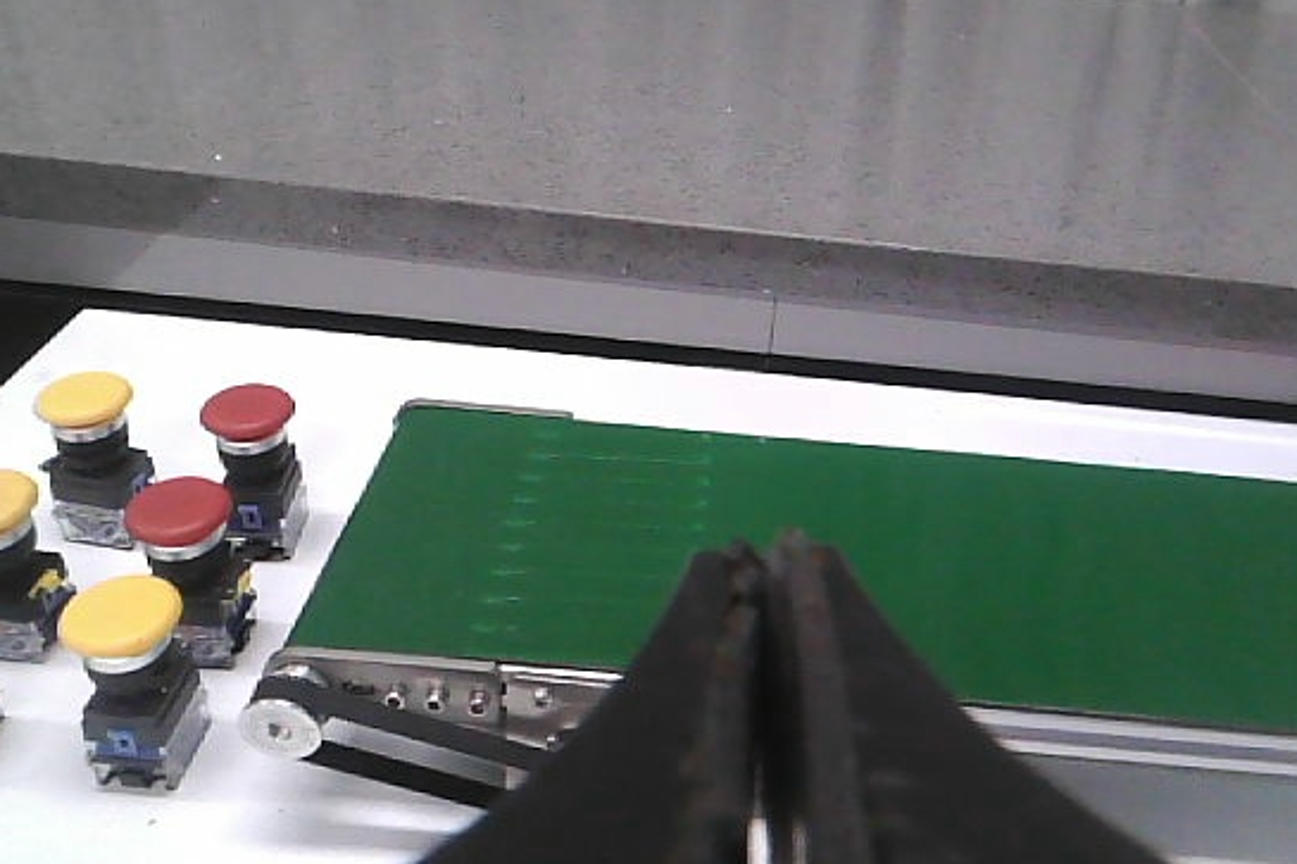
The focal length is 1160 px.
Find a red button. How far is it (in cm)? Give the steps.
Position in the image: (255, 410)
Edge pixels: (201, 412), (291, 412)
Size in the image = 291 - 201 = 90 px
Actual size: about 3.7 cm
Depth = focal length * actual size / size in the image = 1160 * 3.7 / 90 = 47.7 cm
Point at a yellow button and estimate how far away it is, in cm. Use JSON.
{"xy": [117, 617], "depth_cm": 40.4}
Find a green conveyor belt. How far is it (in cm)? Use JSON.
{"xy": [1179, 598], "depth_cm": 46.4}
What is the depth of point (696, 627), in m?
0.101
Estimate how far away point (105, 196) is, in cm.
66.8
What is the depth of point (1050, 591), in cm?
46.2
